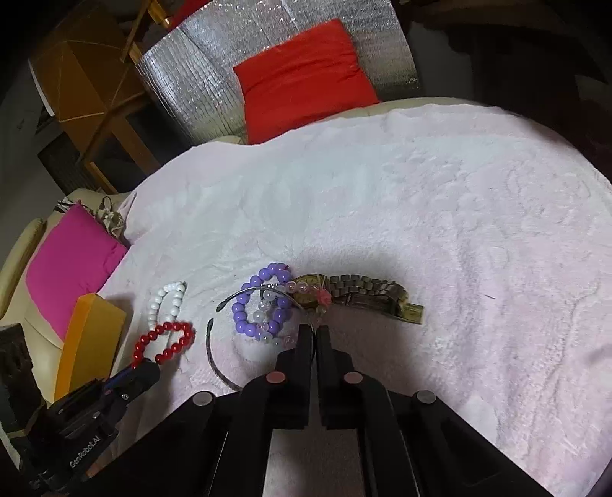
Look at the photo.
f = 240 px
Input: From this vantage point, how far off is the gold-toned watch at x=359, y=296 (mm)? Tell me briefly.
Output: The camera is separated from the gold-toned watch at x=359, y=296 by 147 millimetres.
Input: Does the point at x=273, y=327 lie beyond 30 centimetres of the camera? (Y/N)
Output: N
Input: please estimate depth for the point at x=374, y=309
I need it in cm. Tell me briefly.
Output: The camera is separated from the point at x=374, y=309 by 14.0 centimetres.
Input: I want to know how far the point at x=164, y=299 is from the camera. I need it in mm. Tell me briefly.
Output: From the lens, the point at x=164, y=299 is about 237 millimetres away.
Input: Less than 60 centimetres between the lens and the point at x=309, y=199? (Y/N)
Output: Y
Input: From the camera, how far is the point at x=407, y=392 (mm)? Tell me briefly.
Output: The z-distance from the camera to the point at x=407, y=392 is 104 millimetres.
